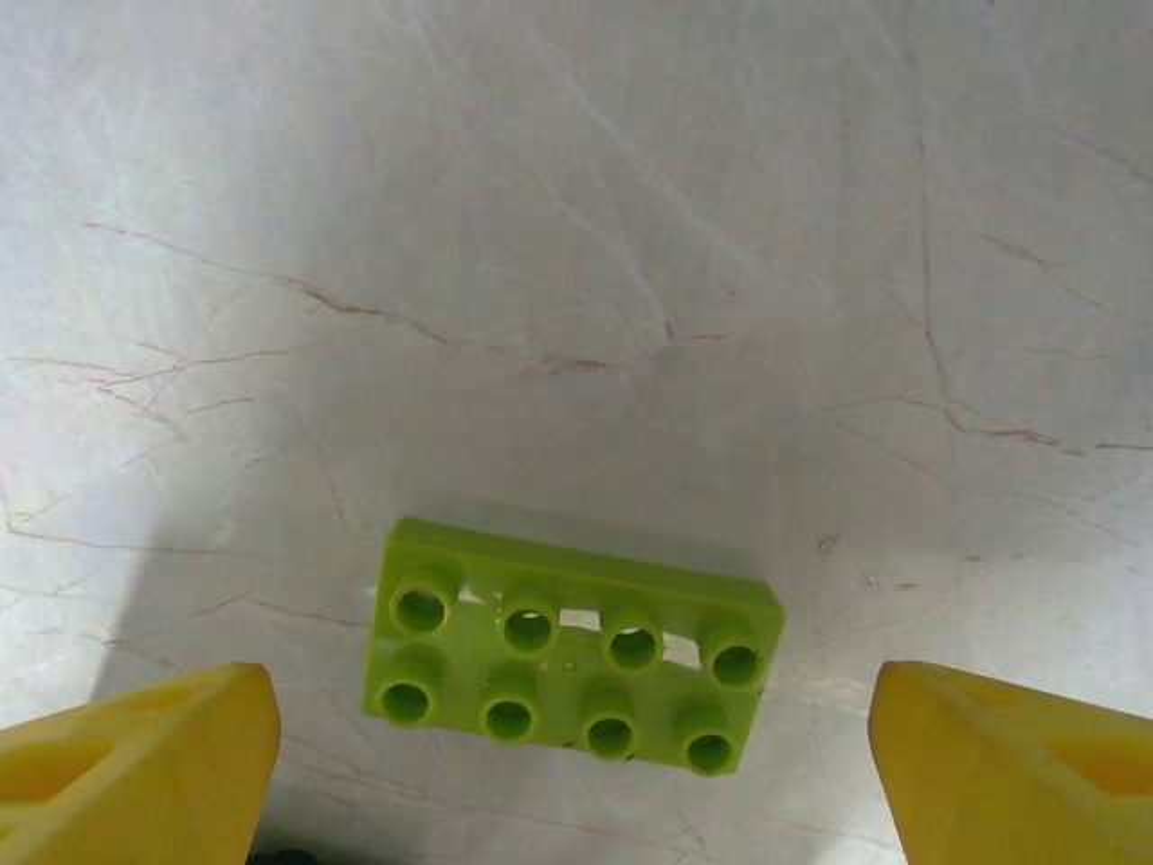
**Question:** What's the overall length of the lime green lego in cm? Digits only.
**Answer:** 6.0

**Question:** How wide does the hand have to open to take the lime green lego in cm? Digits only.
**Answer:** 3.1

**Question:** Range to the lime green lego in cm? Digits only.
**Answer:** 10.5

